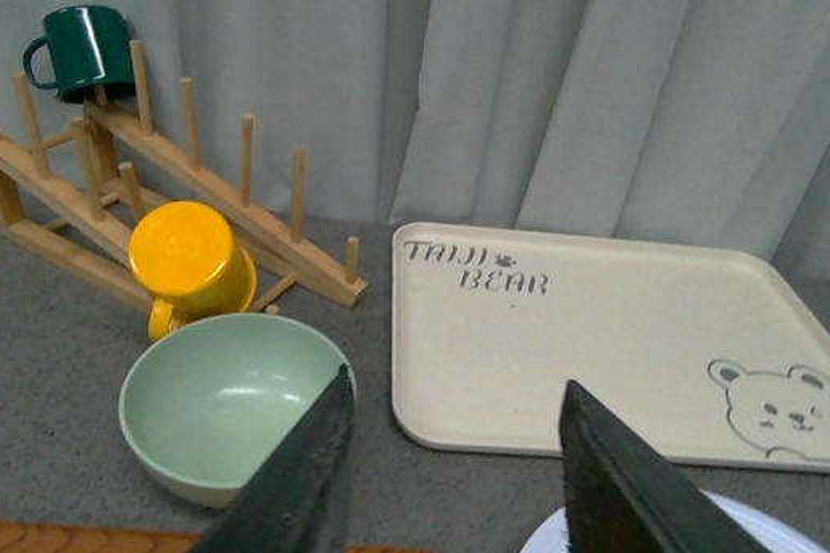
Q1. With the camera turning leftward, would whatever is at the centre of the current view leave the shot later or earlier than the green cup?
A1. earlier

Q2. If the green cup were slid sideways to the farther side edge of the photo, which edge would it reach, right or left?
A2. right

